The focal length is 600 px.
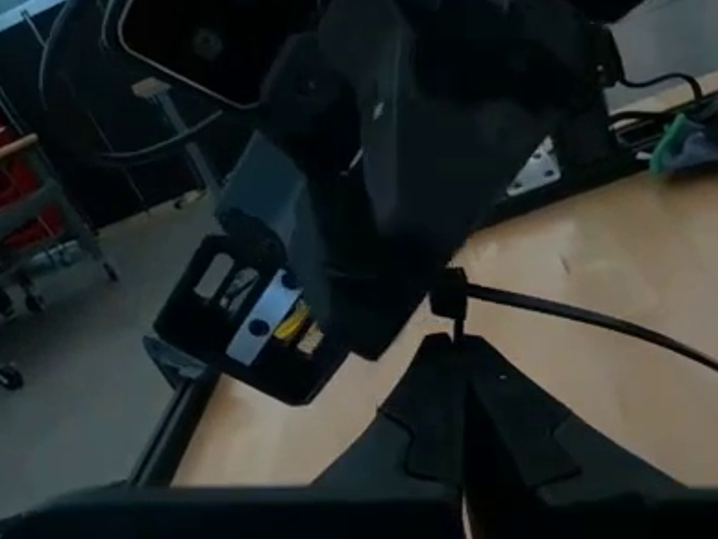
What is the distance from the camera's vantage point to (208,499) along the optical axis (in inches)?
1.43

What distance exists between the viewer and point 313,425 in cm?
40.0

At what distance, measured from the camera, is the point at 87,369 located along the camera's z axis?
276.4cm

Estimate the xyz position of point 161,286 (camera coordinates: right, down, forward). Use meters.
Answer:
(-1.056, 0.088, 3.343)

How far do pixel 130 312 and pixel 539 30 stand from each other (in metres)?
3.294

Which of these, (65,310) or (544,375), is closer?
(544,375)

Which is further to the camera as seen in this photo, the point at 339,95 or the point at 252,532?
the point at 339,95

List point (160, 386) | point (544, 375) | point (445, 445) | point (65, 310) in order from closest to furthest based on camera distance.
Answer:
point (445, 445), point (544, 375), point (160, 386), point (65, 310)

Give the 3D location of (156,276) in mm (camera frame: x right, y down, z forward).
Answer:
(-1140, 40, 3509)

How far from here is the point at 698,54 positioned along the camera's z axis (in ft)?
9.126

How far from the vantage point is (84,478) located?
1.987 metres

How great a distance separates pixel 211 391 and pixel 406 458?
1.502 feet

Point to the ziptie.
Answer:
(628,326)

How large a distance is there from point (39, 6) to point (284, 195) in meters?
5.094

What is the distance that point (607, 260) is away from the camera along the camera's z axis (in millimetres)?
413

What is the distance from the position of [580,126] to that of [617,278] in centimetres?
17.6

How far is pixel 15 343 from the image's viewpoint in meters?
3.545

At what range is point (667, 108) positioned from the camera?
0.560 metres
